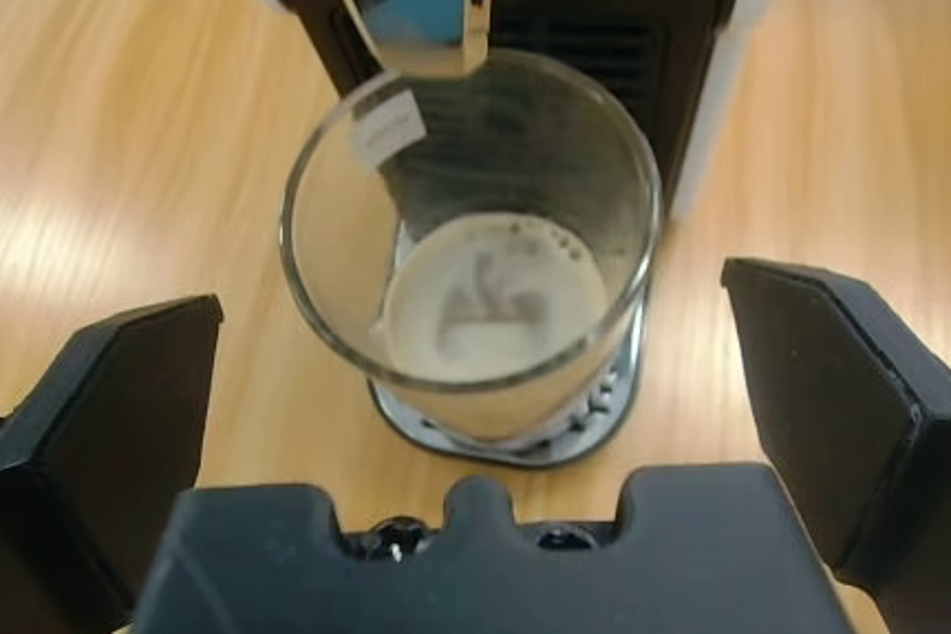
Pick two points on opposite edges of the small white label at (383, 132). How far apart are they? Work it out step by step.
Physical size ≈ 1.7 cm
Edge pixels: (353, 152), (418, 110)
Size in pixels = sqrt((418 - 353)^2 + (152 - 110)^2) = 77 px
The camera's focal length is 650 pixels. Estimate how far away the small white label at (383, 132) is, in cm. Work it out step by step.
Distance from the camera = focal length * physical size / size in pixels = 650 * 1.7 / 77 = 14.4 cm
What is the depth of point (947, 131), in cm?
23.0
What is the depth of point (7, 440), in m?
0.075
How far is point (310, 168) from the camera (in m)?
0.129
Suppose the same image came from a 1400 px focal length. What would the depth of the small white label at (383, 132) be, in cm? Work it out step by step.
Distance from the camera = focal length * physical size / size in pixels = 1400 * 1.7 / 77 = 30.9 cm
